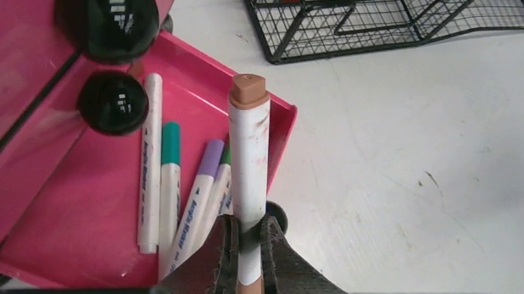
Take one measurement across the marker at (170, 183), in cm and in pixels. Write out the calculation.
Actual size ≈ 9.4 cm
Edge pixels: (168, 262), (172, 122)
Size in the image = √((172 − 168)² + (262 − 122)²) = 140 px
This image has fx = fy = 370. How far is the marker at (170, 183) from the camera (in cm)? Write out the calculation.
Distance = focal length × actual size / size in the image = 370 × 9.4 / 140 = 24.8 cm
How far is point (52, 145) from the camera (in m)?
0.17
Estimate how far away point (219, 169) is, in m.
0.26
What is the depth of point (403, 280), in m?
0.30
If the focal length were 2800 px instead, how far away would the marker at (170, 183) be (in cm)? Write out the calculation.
Distance = focal length × actual size / size in the image = 2800 × 9.4 / 140 = 188.0 cm
